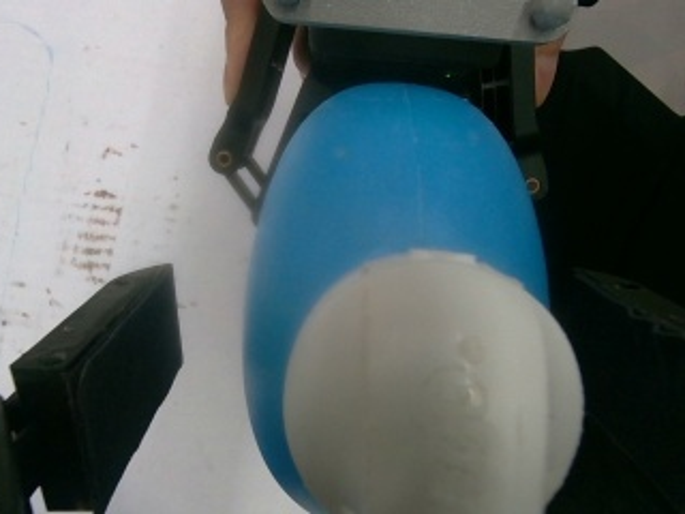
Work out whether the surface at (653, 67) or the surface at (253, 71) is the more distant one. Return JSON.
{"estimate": "surface at (653, 67)"}
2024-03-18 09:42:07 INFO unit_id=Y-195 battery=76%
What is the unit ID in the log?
The unit ID is Y-195.
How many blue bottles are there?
Just one
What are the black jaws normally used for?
Gripping objects
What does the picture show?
A blue bottle with a white cap is seen close up between black gripper parts, with a white surface on the left and a hand partly visible at the top.
